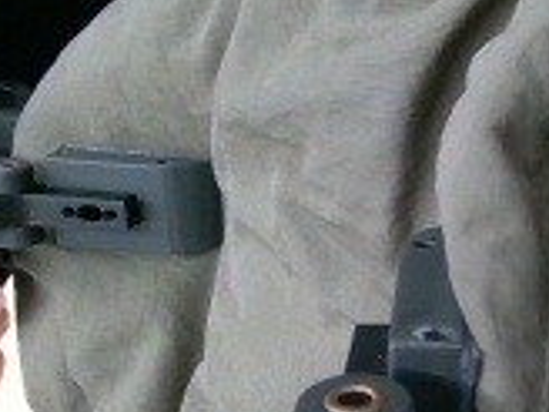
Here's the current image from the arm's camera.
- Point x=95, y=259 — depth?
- Approx. 20.8 centimetres.
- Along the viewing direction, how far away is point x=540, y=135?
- Approx. 8.3 centimetres.
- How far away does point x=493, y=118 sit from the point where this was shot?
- Approx. 8.2 centimetres.
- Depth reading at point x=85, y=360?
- Approx. 21.2 centimetres.
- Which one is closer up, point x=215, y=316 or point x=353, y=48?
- Point x=353, y=48.
